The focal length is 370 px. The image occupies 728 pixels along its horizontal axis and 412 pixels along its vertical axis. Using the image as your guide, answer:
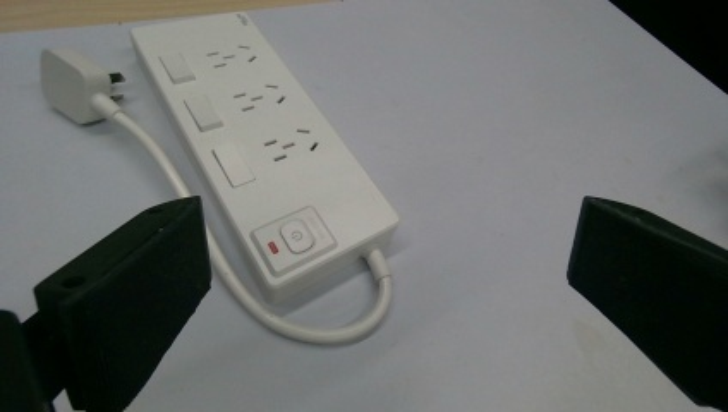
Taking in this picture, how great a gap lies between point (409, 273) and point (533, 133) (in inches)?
7.46

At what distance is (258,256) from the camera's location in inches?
7.43

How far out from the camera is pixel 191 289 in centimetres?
8.3

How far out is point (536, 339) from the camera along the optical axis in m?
0.23

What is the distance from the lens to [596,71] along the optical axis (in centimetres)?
41.4

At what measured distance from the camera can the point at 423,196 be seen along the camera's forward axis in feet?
0.87

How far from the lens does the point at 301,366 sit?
18.8cm

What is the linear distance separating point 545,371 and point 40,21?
1.461 feet

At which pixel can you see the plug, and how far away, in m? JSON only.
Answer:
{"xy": [76, 83], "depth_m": 0.216}

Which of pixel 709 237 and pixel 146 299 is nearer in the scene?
pixel 146 299

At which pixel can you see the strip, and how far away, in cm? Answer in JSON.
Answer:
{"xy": [266, 163], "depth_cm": 22.0}

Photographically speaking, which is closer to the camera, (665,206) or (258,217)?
(258,217)

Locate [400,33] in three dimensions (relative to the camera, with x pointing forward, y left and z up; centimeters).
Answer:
(36.4, -3.6, 17.0)

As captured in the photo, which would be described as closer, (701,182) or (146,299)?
(146,299)

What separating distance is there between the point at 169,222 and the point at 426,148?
0.774ft

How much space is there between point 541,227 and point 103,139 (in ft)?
0.99

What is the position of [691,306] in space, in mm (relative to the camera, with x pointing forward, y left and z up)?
(67, -59, -18)

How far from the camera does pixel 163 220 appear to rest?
77 mm

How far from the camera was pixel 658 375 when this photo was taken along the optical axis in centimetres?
23.2
